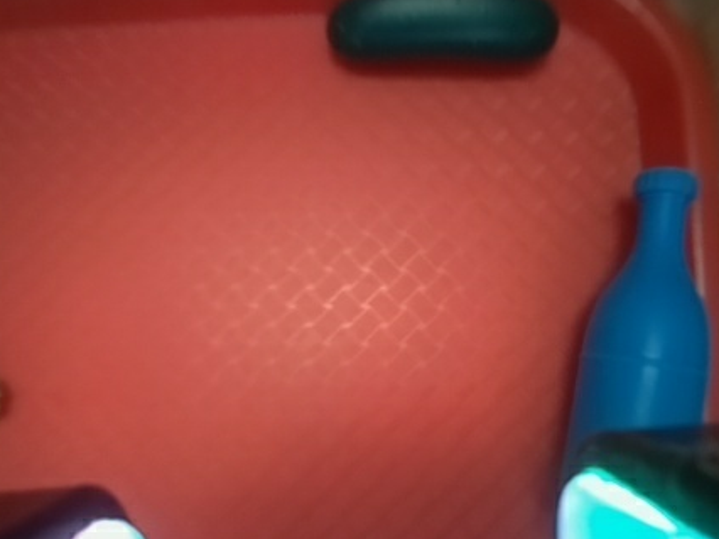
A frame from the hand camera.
Not the pixel distance, the real one: how far is pixel (16, 468) from pixel (34, 239) in inches? Round it.
3 inches.
Depth of pixel (383, 397) from the viewer in inches? Round it.
7 inches.
Compute the depth of pixel (500, 130) in camera coordinates. Answer in inches. Round it.
8 inches.
how far between pixel (448, 19) and pixel (383, 397)
Answer in inches. Round it.
5 inches.
What's the z-distance of pixel (448, 19) from the camera in inches? Round it.
8 inches.
